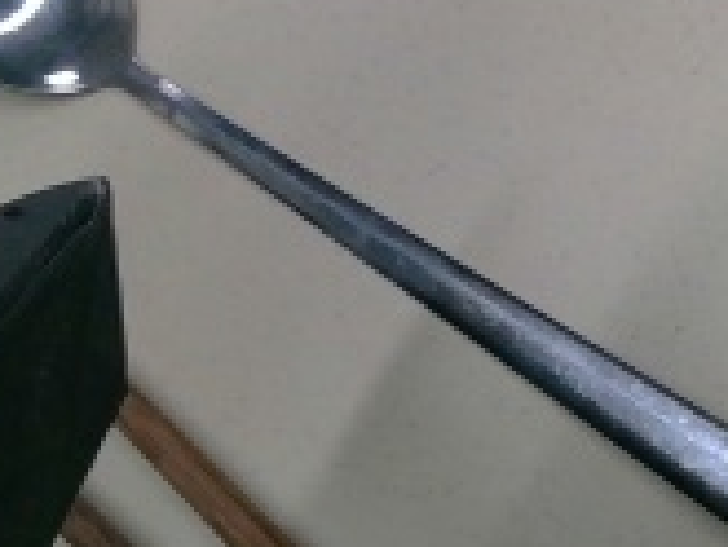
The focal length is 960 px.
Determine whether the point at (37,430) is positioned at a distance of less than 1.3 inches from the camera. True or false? false
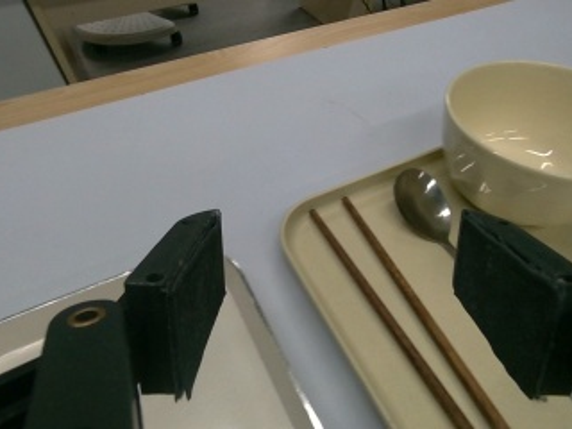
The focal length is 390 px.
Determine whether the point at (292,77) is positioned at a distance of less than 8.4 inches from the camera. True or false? false
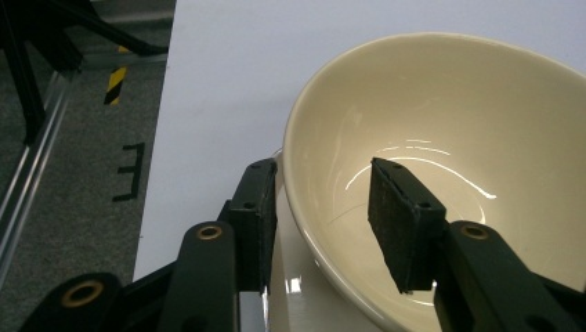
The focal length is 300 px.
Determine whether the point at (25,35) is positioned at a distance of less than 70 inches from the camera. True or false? true
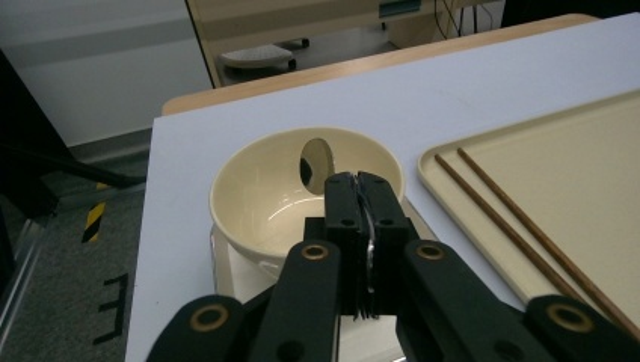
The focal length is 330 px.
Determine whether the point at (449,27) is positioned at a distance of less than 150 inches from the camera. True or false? true
